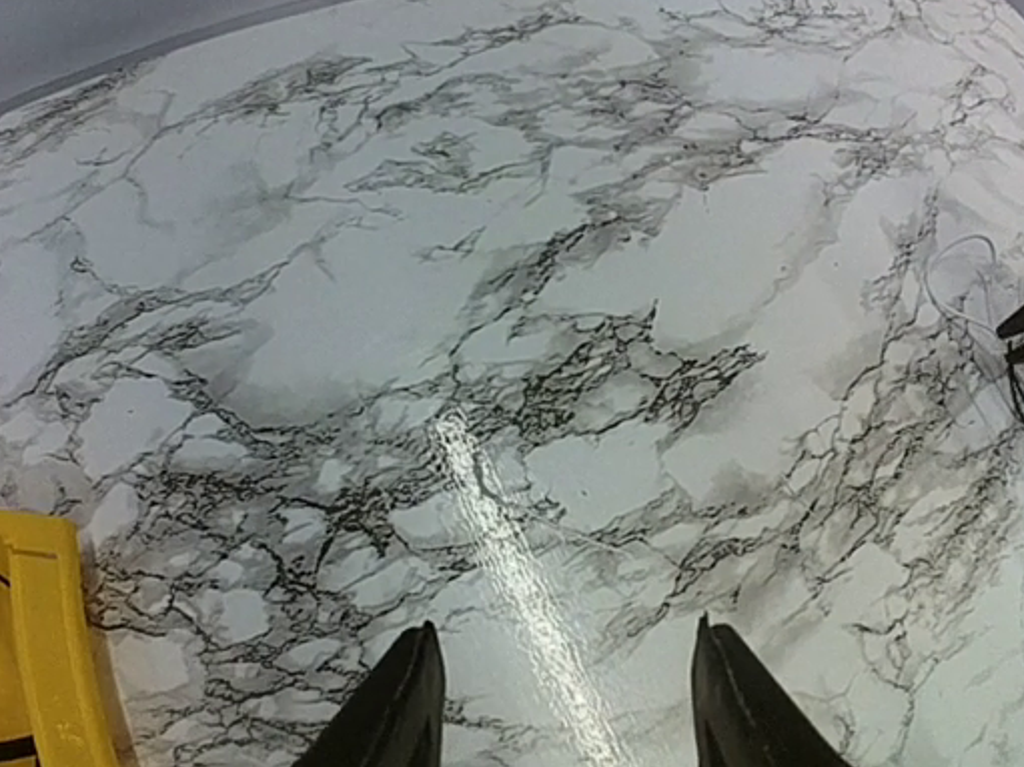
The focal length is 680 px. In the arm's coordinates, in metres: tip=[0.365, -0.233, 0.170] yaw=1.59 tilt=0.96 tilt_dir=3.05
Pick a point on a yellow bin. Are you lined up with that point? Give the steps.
Yellow bin: at (13, 589)
Going straight down, the gripper lands at: (502, 660)
Offset right in the picture ≈ -0.180 m
Offset up in the picture ≈ -0.001 m
Picture right, in the arm's axes = (cos(yaw), sin(yaw)) = (cos(1.59), sin(1.59)) = (-0.019, 1.000)
Picture up, in the arm's axes = (-sin(yaw), cos(yaw)) = (-1.000, -0.019)
Move = offset right × picture right + offset up × picture up = -0.180 × (-0.019, 1.000) + (-0.001) × (-1.000, -0.019) = (0.004, -0.180) m
Target = tip + move = (0.365, -0.233) + (0.004, -0.180) = (0.369, -0.413) m
Length of the move = √(0.004² + (-0.180)²) = 0.180 m
Lined up (within 0.02 m)? 0.180 ≥ 0.02, so no
